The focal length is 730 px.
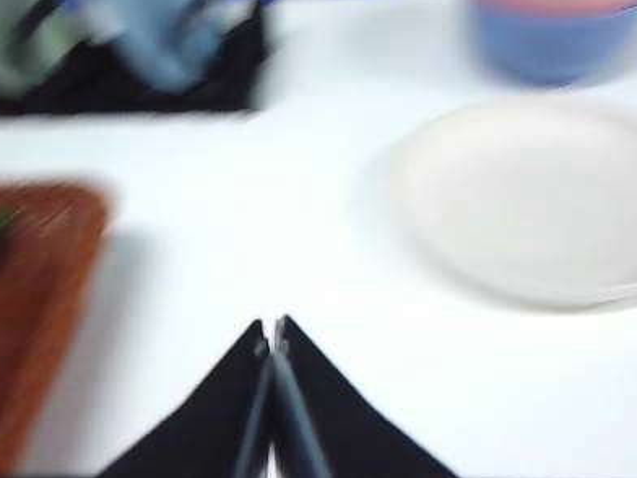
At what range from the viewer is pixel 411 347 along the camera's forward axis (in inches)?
16.50

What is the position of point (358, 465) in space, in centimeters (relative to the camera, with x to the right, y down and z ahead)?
(0.4, 2.5, 8.4)

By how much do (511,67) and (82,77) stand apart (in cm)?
37.0

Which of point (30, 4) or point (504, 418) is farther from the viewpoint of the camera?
point (30, 4)

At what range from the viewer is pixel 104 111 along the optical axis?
0.622 metres

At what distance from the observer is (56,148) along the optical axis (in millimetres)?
594

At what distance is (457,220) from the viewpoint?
49.0cm

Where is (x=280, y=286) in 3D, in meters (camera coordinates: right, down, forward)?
(-0.024, 0.030, 0.460)

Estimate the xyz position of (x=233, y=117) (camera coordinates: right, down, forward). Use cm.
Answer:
(-7.2, -10.3, 61.4)

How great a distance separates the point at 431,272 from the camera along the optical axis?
0.461m

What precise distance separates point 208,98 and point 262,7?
0.101m

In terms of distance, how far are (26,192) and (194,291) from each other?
0.120 meters

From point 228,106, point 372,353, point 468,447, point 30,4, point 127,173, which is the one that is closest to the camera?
point 468,447

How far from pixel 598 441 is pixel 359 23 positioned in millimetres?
484

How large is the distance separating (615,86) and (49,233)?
17.86 inches

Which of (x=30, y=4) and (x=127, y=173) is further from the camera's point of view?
(x=30, y=4)

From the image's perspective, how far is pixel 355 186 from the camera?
53.2cm

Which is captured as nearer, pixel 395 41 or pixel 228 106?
pixel 228 106

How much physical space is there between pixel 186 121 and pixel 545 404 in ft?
1.215

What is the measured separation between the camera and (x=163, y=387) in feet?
1.332

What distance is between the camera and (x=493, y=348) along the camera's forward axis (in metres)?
0.415

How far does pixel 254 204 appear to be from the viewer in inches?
20.61

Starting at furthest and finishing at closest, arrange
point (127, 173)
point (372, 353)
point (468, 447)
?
point (127, 173)
point (372, 353)
point (468, 447)
